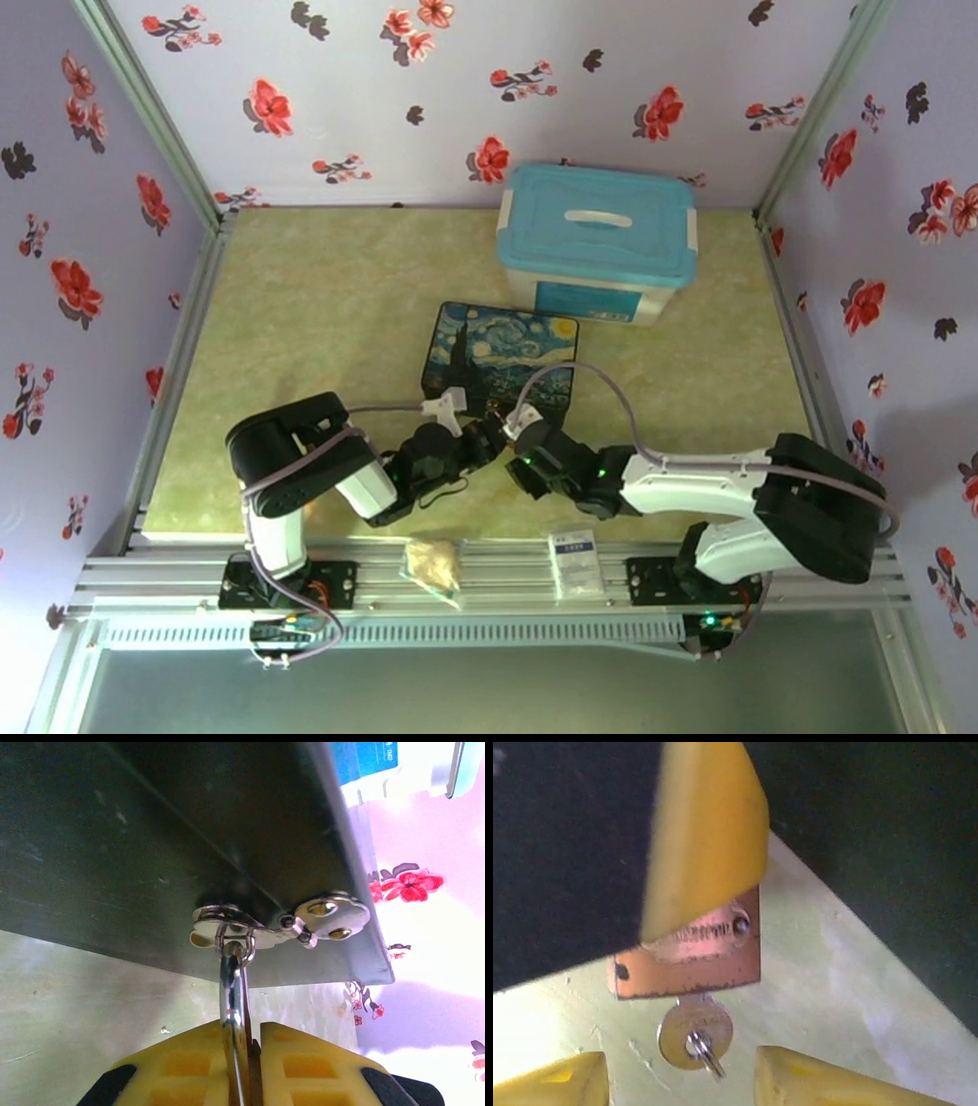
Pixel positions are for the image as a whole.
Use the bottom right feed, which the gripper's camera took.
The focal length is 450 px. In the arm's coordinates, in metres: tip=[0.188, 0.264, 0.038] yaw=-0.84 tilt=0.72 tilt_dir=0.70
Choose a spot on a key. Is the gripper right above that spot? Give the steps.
Key: pixel (695, 1034)
Spot straight below the gripper: (680, 1067)
Error right in the picture ≈ 0.003 m
Error up in the picture ≈ 0.007 m
Picture right, in the arm's axes = (cos(yaw), sin(yaw)) = (cos(-0.84), sin(-0.84)) = (0.667, -0.745)
Picture up, in the arm's axes = (-sin(yaw), cos(yaw)) = (0.745, 0.667)
Move = error right * picture right + error up * picture up = 0.003 * (0.667, -0.745) + 0.007 * (0.745, 0.667) = (0.007, 0.002) m
Goal = tip + move = (0.188, 0.264) + (0.007, 0.002) = (0.195, 0.266) m
Length of the move = sqrt(0.007^2 + 0.002^2) = 0.007 m
Lined up (within 0.02 m)? 0.007 < 0.02, so yes
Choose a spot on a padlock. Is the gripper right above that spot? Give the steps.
Padlock: pixel (687, 956)
Spot straight below the gripper: (680, 1067)
Error right in the picture ≈ 0.001 m
Error up in the picture ≈ 0.021 m
Picture right, in the arm's axes = (cos(yaw), sin(yaw)) = (cos(-0.84), sin(-0.84)) = (0.667, -0.745)
Picture up, in the arm's axes = (-sin(yaw), cos(yaw)) = (0.745, 0.667)
Move = error right * picture right + error up * picture up = 0.001 * (0.667, -0.745) + 0.021 * (0.745, 0.667) = (0.016, 0.013) m
Goal = tip + move = (0.188, 0.264) + (0.016, 0.013) = (0.204, 0.277) m
Length of the move = sqrt(0.016^2 + 0.013^2) = 0.021 m
Lined up (within 0.02 m)? 0.021 >= 0.02, so no
